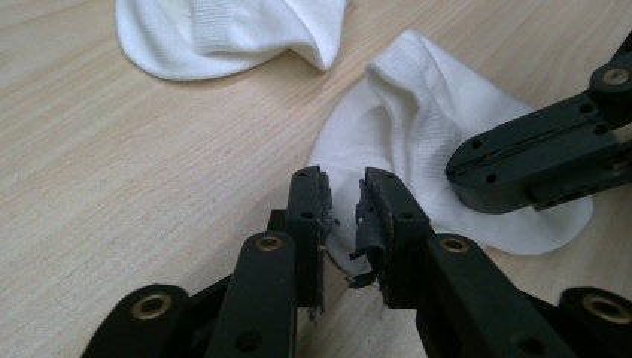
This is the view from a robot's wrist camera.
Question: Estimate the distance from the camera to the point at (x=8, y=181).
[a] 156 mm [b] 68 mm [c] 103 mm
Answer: [c]

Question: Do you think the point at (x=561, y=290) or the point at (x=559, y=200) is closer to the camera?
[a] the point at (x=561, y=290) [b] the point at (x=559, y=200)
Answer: [b]

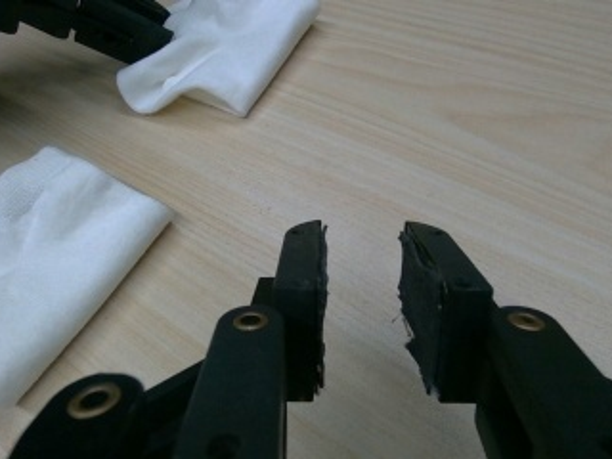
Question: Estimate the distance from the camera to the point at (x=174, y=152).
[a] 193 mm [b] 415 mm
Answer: [a]

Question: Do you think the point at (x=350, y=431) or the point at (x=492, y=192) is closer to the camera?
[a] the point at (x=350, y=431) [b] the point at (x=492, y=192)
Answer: [a]

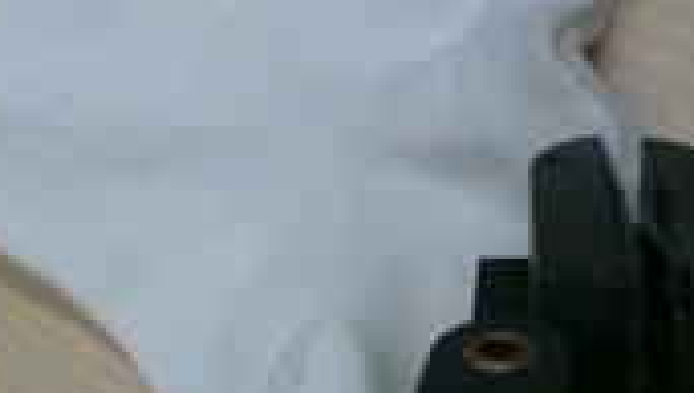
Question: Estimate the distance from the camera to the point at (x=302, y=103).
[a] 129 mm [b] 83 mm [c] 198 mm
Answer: [a]

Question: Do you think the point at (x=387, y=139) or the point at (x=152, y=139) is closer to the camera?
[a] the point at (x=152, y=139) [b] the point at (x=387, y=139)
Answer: [b]

